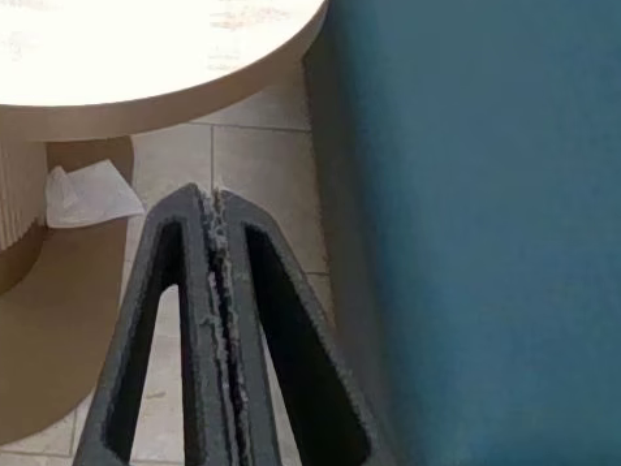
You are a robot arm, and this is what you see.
> Need depth of the seat seen at [596, 173] from the camera.
1. 18.4 in
2. 32.2 in
2.
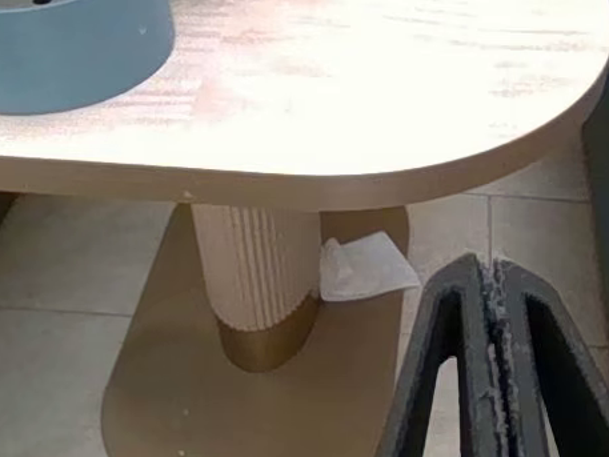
> Need depth of the crumpled white tissue seen at [364, 268] from the camera.
1. 33.0 in
2. 50.5 in
2.
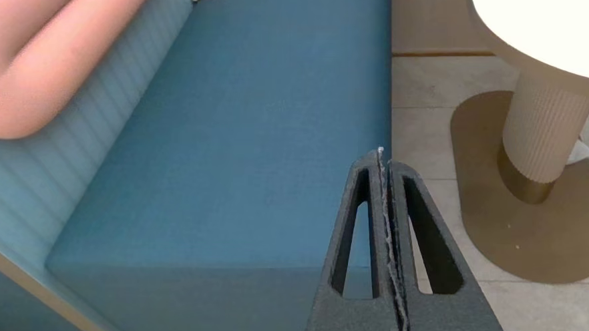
> Need depth of the table leg seen at [540, 133] from the camera.
1. 8.3 in
2. 39.1 in
3. 18.0 in
2.
